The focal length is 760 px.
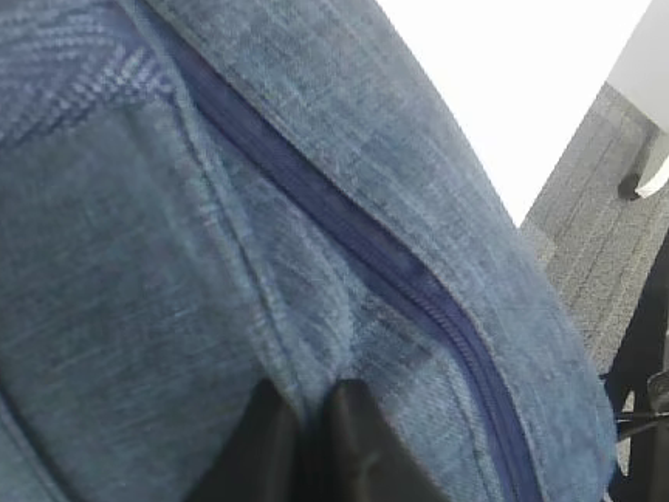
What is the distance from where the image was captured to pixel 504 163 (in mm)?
531

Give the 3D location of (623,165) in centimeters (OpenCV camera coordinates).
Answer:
(58.5, -17.5, 158.1)

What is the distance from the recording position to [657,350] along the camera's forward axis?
516 millimetres

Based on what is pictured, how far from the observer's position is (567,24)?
1.907ft

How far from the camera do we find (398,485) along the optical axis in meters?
0.086

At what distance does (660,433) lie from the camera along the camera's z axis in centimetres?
52.7

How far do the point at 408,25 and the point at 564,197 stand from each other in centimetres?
106.3

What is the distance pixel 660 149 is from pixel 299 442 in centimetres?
166.5

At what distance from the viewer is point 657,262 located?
529 mm

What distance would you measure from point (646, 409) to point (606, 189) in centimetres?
110.0

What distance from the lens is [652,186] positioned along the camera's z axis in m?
1.549

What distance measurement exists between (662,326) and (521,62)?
0.673ft

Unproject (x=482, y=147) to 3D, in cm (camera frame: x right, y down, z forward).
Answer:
(10.1, -7.1, 52.5)

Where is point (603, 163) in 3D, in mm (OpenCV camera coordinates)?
(537, -176, 1558)

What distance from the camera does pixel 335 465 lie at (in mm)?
91

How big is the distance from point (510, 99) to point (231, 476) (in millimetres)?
493

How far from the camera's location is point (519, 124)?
1.783 ft
